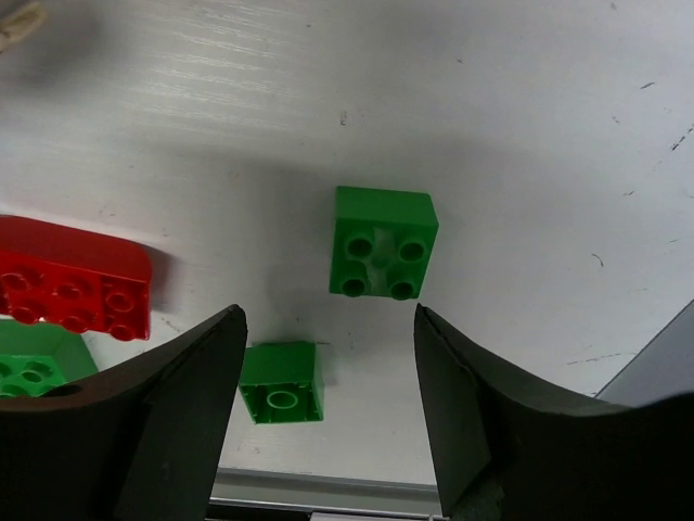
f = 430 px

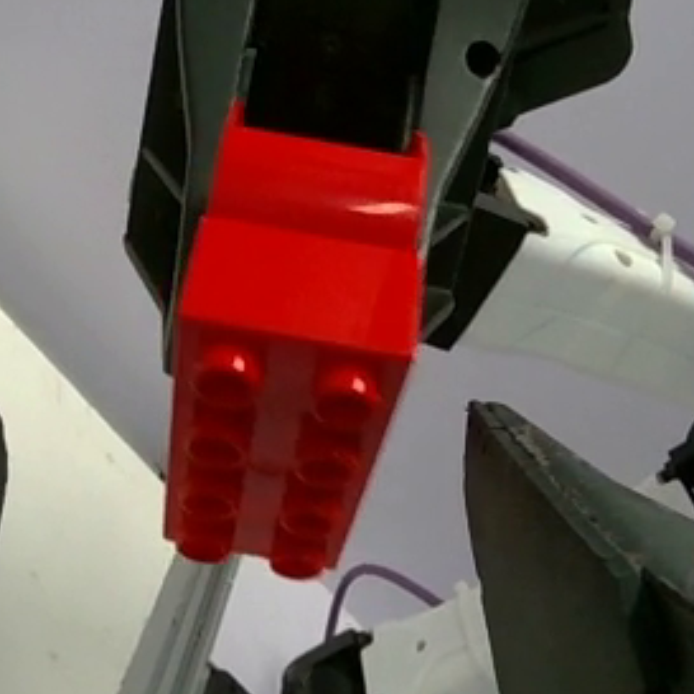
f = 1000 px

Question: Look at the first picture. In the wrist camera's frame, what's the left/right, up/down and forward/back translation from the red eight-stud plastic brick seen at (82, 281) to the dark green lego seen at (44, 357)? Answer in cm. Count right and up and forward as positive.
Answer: [-3.2, -3.1, 2.7]

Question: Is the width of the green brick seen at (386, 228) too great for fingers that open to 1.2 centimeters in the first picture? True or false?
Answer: true

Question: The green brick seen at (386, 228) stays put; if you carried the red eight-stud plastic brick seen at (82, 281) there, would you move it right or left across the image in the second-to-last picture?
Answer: right

